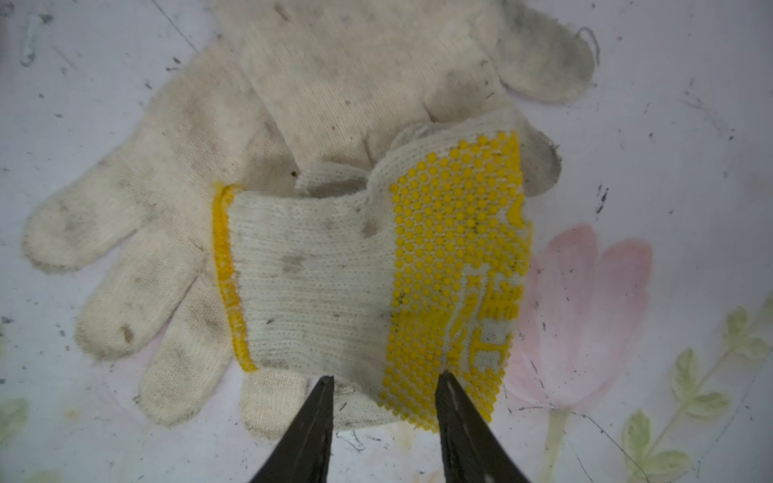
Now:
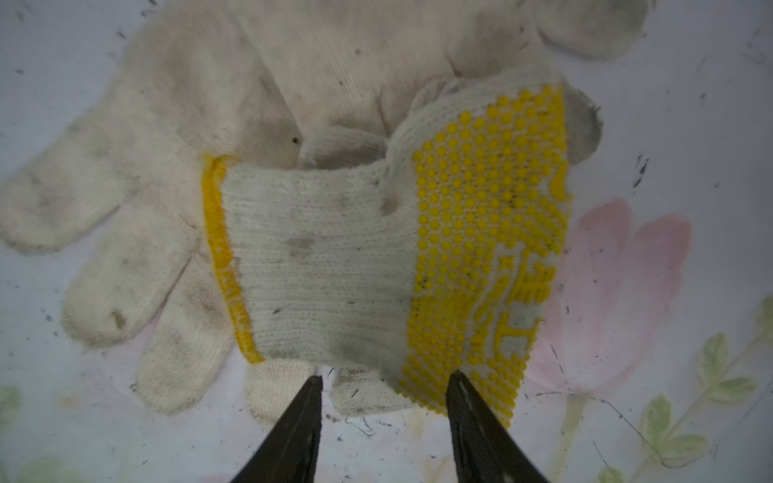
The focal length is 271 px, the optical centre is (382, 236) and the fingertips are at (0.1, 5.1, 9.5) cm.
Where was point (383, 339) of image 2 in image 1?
[364, 351]
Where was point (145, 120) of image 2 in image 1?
[165, 156]
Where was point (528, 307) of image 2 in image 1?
[498, 324]
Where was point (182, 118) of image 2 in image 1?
[196, 155]
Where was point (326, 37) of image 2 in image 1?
[321, 91]
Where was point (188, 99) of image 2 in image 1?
[202, 139]
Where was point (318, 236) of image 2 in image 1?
[308, 254]
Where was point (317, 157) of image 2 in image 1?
[310, 188]
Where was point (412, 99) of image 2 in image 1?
[392, 141]
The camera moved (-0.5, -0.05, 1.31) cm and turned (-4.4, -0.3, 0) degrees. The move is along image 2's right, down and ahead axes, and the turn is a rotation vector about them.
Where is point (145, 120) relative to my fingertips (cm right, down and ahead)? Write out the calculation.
Match in image 1: (165, 156)
Lens distortion: small
With the camera's turn undone = (165, 156) rotated by (4.4, 0.3, 0) degrees = (162, 133)
Disparity in x = 162 - 145 = 17 px
Pixels from centre = 162 - 382 = -220 px
Depth = (focal length * move right - pixels from centre * move ahead) / disparity = (271 * (-0.5) - (-220) * 1.31) / 17 = (-135.5 - (-288.2)) / 17 = 152.7 / 17 = 9.0 cm
Right of the camera ~ -8.0 cm
Down from the camera ~ -3.6 cm
From the fingertips = (right, down, depth) - fingertips = (-8.0, -3.6, 9.0) - (0.1, 5.1, 9.5) = (-8.1, -8.7, -0.5) cm
Is that point where the fingertips would close? no
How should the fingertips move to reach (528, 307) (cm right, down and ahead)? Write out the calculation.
Match in image 1: (498, 324)
Lens distortion: small
With the camera's turn undone = (498, 324) rotated by (4.4, 0.3, 0) degrees = (497, 302)
Disparity in x = 497 - 528 = -31 px
Pixels from centre = 497 - 382 = 115 px
Depth = (focal length * move right - pixels from centre * move ahead) / disparity = (271 * (-0.5) - 115 * 1.31) / (-31) = (-135.5 - 150.65) / (-31) = -286.15 / (-31) = 9.2 cm
Right of the camera = (x - centre x) * depth / focal length = (528 - 382) * 9.2 / 271 = 5.0 cm
Down from the camera = (y - centre y) * depth / focal length = (307 - 236) * 9.2 / 271 = 2.4 cm
From the fingertips = (right, down, depth) - fingertips = (5.0, 2.4, 9.2) - (0.1, 5.1, 9.5) = (4.9, -2.7, -0.3) cm
Is that point where the fingertips would close? no
